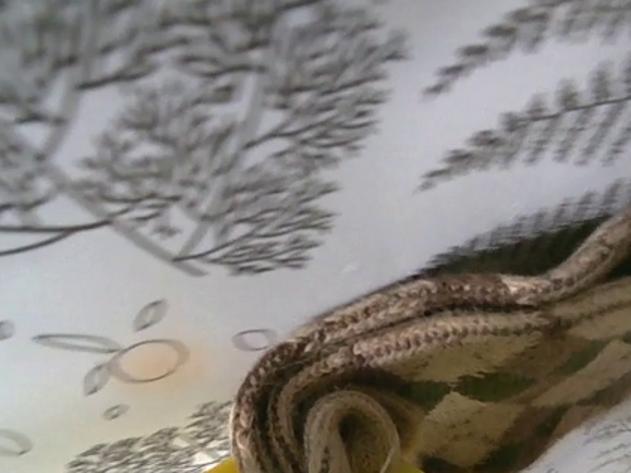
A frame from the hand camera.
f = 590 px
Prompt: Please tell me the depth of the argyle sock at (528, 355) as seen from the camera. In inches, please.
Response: It's 3.5 in away.

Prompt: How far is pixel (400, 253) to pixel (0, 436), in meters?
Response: About 0.056 m.

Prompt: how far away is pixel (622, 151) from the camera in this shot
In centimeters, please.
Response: About 7.6 cm from the camera.

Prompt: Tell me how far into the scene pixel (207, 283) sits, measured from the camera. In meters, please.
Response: The depth is 0.065 m.

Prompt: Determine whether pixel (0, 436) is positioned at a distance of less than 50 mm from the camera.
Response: No.

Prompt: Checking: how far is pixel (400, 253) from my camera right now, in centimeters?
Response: 7.5 cm from the camera.

